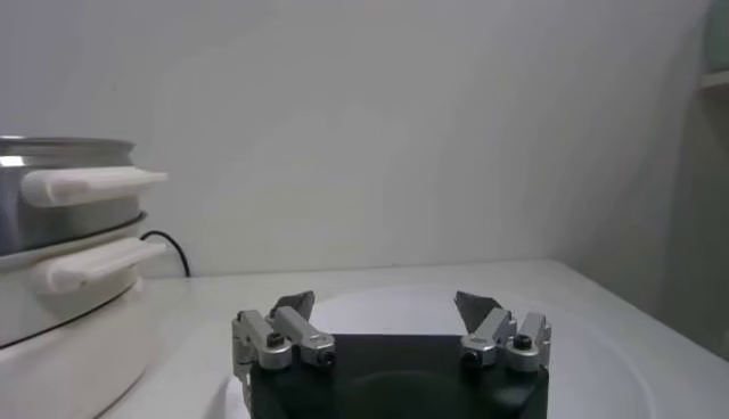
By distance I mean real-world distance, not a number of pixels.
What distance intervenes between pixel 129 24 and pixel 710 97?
3.012ft

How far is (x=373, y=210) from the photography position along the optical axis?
0.622 m

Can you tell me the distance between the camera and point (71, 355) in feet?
0.890

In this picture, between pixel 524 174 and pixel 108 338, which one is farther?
pixel 524 174

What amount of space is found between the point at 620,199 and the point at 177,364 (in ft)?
2.216

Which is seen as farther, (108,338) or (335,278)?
(335,278)

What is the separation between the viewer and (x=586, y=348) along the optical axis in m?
0.326

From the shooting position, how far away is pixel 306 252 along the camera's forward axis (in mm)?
638

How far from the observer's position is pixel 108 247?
28.4 cm

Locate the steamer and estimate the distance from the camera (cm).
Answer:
[57, 263], 24.7 cm

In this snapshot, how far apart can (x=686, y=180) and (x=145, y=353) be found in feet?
2.599

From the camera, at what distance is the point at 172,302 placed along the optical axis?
21.24 inches

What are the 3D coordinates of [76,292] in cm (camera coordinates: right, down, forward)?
(-21.6, 6.0, 27.4)

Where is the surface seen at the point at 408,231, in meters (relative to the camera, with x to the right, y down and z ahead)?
(0.066, 0.035, 0.627)

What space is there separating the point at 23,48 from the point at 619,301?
3.134 ft

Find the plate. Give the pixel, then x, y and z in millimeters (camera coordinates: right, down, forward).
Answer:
(594, 364), at (187, 128, 307)

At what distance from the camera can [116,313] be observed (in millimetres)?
311

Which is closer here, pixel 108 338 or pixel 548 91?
pixel 108 338

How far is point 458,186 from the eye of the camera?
24.07 inches
